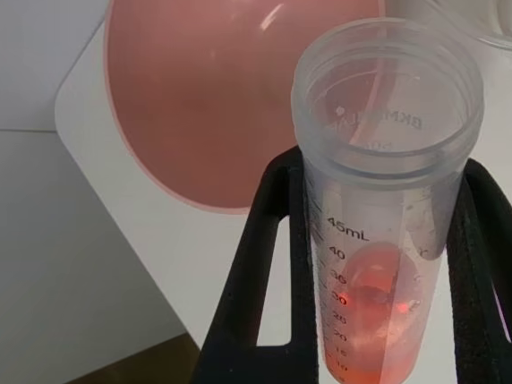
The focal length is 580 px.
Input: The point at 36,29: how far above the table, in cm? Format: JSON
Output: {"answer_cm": 4.5}
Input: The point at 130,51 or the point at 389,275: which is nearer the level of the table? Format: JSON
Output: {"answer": "point at 130,51"}
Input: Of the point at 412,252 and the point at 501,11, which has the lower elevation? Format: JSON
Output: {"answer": "point at 501,11"}
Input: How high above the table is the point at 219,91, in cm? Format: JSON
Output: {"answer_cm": 2.4}
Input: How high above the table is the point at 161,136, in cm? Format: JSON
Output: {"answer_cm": 6.0}
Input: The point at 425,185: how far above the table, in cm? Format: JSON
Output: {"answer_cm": 18.5}
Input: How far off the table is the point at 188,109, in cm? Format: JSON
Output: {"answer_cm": 4.0}
